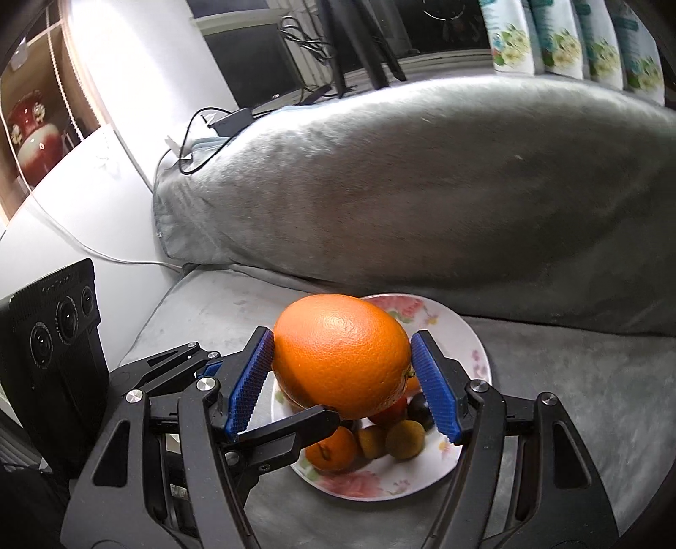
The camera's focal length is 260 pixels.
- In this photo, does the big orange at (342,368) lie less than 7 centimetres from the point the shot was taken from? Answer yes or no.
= no
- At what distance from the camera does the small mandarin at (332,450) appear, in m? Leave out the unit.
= 0.137
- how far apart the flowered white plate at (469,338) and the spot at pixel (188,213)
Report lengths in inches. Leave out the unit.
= 17.4
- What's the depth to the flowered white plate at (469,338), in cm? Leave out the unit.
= 17.6
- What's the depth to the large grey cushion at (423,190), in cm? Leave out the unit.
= 15.3
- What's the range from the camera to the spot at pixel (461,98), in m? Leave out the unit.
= 0.109
